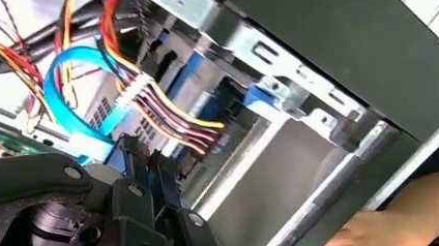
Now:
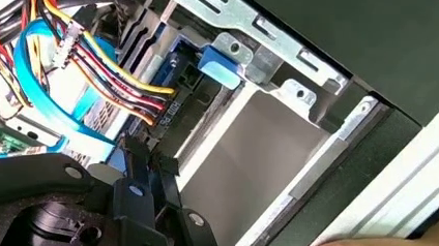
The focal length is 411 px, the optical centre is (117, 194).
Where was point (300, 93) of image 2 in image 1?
[324, 119]
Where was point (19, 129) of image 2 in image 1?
[34, 138]
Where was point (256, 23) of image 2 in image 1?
[298, 70]
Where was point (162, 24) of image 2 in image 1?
[196, 54]
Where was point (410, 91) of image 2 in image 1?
[415, 117]
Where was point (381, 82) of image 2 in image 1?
[394, 112]
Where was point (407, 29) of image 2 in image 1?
[417, 70]
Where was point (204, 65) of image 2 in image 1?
[251, 103]
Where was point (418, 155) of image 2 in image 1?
hidden
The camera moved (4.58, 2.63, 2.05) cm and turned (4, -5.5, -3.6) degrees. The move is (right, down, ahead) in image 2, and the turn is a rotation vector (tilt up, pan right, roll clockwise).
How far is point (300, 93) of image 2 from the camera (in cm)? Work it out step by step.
Same point in image 1: (324, 119)
Lens distortion: small
With the camera's turn undone = (324, 119) rotated by (-4, 5.5, 3.6) degrees = (378, 160)
Parallax in x = 378 − 300 = 78 px
Pixels from centre = 378 − 117 = 261 px
Depth = (focal length × move right − pixels from centre × move ahead) / parallax = (411 × 4.58 − 261 × 2.05) / 78 = (1882.38 − 535.05) / 78 = 1347.33 / 78 = 17.3 cm
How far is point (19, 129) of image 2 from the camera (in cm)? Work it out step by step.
Same point in image 1: (34, 138)
Lens distortion: small
With the camera's turn undone = (34, 138) rotated by (-4, 5.5, 3.6) degrees = (78, 164)
Parallax in x = 78 − 19 = 59 px
Pixels from centre = 78 − 117 = -39 px
Depth = (focal length × move right − pixels from centre × move ahead) / parallax = (411 × 4.58 − (-39) × 2.05) / 59 = (1882.38 − (-79.95)) / 59 = 1962.33 / 59 = 33.3 cm
